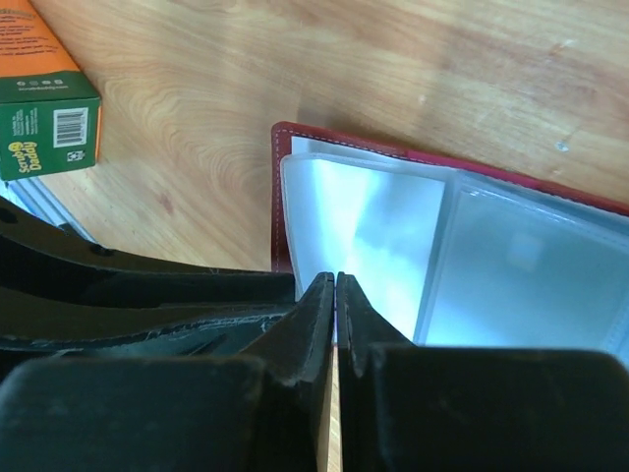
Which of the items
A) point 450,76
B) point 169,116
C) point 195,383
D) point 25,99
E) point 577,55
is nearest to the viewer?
point 195,383

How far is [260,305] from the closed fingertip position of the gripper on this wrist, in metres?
0.03

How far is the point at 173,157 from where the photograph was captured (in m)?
0.27

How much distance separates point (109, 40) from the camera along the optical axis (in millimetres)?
280

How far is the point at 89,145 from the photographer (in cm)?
34.0

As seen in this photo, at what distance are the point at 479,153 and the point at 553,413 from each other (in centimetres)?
11.7

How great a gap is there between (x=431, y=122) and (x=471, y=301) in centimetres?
6.2

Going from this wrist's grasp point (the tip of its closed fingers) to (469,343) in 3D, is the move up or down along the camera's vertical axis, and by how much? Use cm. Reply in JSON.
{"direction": "down", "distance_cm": 2.1}

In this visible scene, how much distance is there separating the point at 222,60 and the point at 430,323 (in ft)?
0.52

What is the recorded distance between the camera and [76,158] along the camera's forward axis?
1.121 ft

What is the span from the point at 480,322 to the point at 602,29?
92 mm

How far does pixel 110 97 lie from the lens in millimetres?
306

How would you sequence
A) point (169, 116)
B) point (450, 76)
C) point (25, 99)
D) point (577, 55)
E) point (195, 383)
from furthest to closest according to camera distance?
point (25, 99), point (169, 116), point (450, 76), point (577, 55), point (195, 383)

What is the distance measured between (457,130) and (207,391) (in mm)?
127

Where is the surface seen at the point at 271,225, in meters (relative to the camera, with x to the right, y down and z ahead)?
(-0.021, -0.005, 0.209)

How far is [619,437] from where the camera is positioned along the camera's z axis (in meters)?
0.03

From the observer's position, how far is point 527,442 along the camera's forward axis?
2.9 centimetres

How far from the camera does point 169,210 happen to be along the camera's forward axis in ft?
0.97

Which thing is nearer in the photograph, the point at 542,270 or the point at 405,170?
the point at 542,270

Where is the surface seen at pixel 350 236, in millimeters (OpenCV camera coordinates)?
(15, 0, 168)

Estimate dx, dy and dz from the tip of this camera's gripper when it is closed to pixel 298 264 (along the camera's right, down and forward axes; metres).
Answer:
(-0.008, -0.006, 0.025)

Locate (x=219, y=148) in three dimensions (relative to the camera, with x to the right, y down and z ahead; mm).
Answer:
(-52, -48, 234)

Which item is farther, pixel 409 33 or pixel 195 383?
pixel 409 33

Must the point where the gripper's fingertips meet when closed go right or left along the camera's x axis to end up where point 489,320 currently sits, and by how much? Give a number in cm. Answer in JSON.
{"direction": "right", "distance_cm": 5.7}

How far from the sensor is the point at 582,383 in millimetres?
32

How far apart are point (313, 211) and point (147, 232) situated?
20.6 cm

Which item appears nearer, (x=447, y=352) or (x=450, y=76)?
(x=447, y=352)
